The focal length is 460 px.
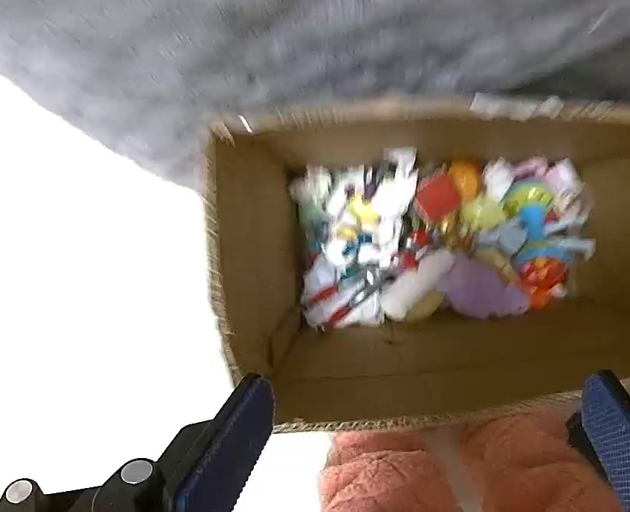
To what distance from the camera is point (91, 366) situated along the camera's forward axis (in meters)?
0.758

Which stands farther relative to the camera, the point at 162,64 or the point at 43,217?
the point at 43,217

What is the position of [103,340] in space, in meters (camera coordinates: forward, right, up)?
(0.752, -0.385, -0.143)

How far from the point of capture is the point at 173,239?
2.374 feet

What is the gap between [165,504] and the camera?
0.247 ft

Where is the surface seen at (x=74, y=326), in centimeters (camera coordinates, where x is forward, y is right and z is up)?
(75.7, -44.9, -12.1)

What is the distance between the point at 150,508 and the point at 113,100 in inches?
9.01

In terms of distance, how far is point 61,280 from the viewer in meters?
0.755

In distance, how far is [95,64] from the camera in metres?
0.191

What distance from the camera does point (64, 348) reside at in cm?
76.3

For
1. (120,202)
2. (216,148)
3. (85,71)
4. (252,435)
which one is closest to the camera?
(252,435)

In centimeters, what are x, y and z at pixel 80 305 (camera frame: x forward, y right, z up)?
(75.3, -42.9, -8.4)

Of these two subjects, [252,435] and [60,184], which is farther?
[60,184]

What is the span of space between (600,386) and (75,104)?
0.946 ft

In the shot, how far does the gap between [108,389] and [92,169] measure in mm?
377

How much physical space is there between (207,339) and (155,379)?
5.10 inches

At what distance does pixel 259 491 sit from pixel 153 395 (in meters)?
0.248

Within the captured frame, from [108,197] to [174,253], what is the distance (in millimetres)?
160

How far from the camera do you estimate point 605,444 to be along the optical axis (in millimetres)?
95

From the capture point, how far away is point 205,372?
2.397 feet

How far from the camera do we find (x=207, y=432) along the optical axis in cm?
9.7

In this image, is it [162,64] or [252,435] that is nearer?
[252,435]

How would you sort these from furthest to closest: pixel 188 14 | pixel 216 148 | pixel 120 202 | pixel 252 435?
pixel 120 202, pixel 216 148, pixel 188 14, pixel 252 435
